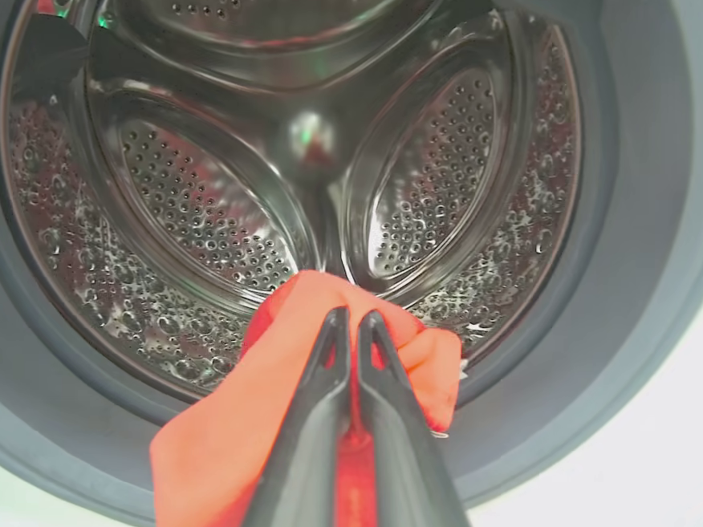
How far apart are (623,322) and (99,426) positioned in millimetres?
235

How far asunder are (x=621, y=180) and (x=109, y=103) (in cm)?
42.8

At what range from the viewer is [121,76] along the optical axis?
1.222 ft

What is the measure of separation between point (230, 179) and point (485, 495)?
38.5 centimetres

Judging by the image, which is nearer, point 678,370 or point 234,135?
point 678,370

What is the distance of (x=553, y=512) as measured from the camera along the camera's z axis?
20.8 centimetres

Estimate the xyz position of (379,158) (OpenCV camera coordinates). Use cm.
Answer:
(3.2, -11.8, 44.5)

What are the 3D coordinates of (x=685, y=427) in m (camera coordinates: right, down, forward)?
(0.156, 0.077, 0.184)

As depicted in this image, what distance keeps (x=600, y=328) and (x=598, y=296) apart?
1.3 cm

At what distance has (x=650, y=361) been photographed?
159 millimetres

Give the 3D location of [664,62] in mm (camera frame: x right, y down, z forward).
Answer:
(93, -60, 114)

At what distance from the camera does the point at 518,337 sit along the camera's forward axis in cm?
21.1

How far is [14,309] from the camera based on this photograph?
0.166 m

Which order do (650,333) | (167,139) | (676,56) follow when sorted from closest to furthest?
(676,56), (650,333), (167,139)

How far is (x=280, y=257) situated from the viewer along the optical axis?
0.496 m

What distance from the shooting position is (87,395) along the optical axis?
0.619 ft

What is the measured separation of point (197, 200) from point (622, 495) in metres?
0.435

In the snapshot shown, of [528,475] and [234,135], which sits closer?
[528,475]

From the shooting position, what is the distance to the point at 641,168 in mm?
140

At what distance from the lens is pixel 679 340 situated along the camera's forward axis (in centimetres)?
15.8

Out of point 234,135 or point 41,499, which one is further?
point 234,135

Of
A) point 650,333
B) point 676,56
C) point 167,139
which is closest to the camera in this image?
point 676,56
